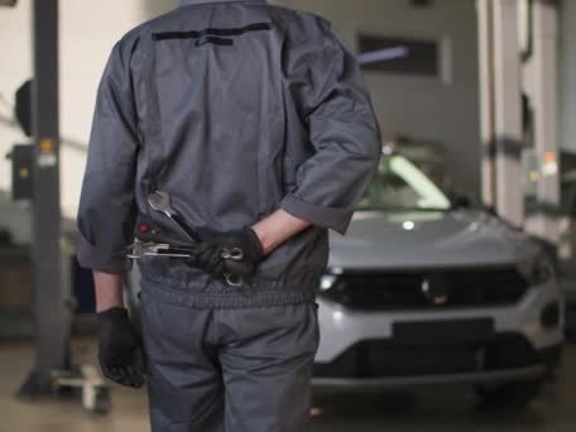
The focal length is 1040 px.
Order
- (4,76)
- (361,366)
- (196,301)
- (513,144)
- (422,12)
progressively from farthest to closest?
(422,12) > (4,76) > (513,144) > (361,366) > (196,301)

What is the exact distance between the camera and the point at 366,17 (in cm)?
1408

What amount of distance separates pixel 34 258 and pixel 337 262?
230 centimetres

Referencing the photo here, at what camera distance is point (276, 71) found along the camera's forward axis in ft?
6.74

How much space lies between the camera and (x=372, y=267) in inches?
187

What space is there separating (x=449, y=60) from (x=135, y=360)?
13.5 metres

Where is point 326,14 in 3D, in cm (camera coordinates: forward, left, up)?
(1262, -47, 244)

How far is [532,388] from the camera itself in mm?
5353

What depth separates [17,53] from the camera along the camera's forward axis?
903 centimetres

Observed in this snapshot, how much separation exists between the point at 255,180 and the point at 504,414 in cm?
366

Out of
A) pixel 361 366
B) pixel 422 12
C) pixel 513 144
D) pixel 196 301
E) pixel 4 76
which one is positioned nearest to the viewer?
pixel 196 301

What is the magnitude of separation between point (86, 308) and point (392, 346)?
5.40 meters

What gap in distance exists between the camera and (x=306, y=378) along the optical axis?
2084mm

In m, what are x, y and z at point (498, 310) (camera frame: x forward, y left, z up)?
(4.80, -0.97, -0.43)

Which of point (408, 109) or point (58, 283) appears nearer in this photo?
point (58, 283)

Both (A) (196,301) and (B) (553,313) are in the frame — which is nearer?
(A) (196,301)

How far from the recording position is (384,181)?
6.08 m

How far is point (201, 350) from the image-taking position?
203cm

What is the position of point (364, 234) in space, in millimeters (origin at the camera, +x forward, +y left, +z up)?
(5096, -373, -90)

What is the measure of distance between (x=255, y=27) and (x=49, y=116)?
14.3 feet

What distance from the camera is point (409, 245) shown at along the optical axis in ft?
16.2

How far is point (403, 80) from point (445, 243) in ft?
33.1

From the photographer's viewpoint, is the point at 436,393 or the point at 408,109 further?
the point at 408,109
